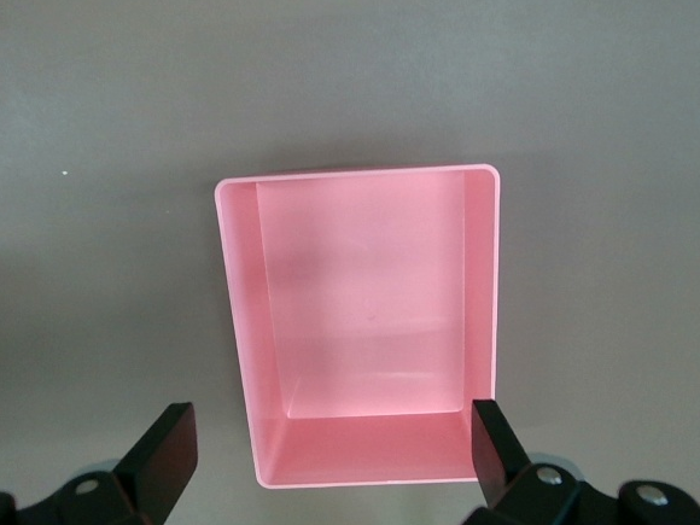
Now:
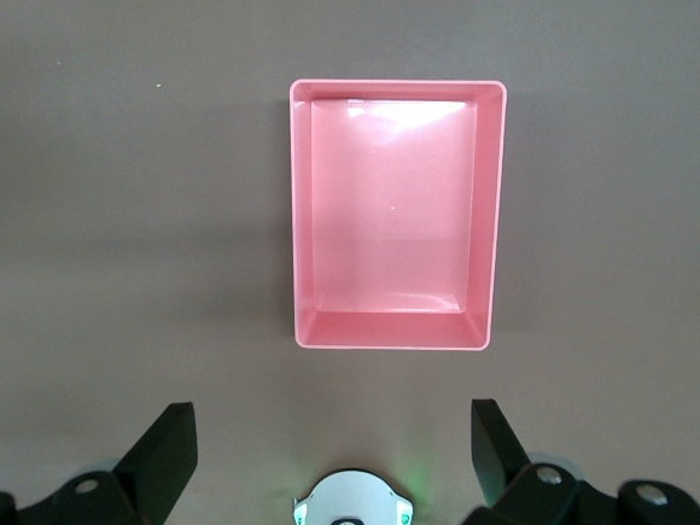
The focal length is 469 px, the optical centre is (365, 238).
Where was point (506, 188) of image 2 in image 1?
[506, 270]
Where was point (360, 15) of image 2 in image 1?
[307, 69]
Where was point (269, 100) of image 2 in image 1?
[203, 182]
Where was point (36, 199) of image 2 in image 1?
out of view
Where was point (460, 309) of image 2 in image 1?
[457, 408]
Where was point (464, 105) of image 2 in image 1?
[447, 174]
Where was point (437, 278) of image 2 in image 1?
[427, 375]
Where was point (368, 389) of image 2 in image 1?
[355, 498]
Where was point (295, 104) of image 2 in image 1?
[225, 205]
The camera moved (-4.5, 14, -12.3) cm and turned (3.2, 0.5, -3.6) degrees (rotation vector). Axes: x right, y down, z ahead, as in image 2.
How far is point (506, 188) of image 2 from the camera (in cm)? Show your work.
Same point in image 1: (506, 270)
Lens distortion: small
Corrected for the turn = (506, 270) rotated by (-3.2, -0.5, 3.6) degrees = (499, 305)
Parallax in y = 305 - 188 = 117 px
Pixels from centre = 305 - 238 = 67 px
Depth = (focal length · move down - pixels from centre · move ahead) / parallax = (469 · 14 - 67 · (-12.3)) / 117 = (6566 - (-824.1)) / 117 = 7390.1 / 117 = 63.2 cm
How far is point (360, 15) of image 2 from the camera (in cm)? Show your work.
Same point in image 1: (307, 69)
Lens distortion: small
Corrected for the turn = (307, 69) rotated by (-3.2, -0.5, 3.6) degrees = (314, 95)
Parallax in y = 95 - 15 = 80 px
Pixels from centre = 95 - 238 = -143 px
Depth = (focal length · move down - pixels from centre · move ahead) / parallax = (469 · 14 - (-143) · (-12.3)) / 80 = (6566 - 1758.9) / 80 = 4807.1 / 80 = 60.1 cm
